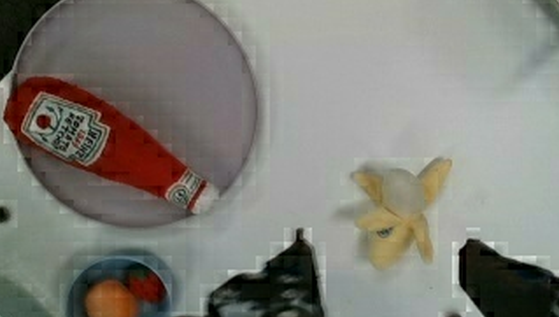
Distance of the banana at (398, 211) from the lens (centimetres)? A rough figure will do. Answer in JSON.
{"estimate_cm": 58}
What's the depth of the surface at (417, 207) in this frame (centimetres)? A rough figure will do. Answer in JSON.
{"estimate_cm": 58}
How far is the surface at (177, 232) from where the picture was taken (centimetres)? A rough figure will do. Answer in JSON.
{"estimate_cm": 58}
What is the depth value of the surface at (421, 39) (centimetres)? A rough figure will do. Answer in JSON.
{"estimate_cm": 59}
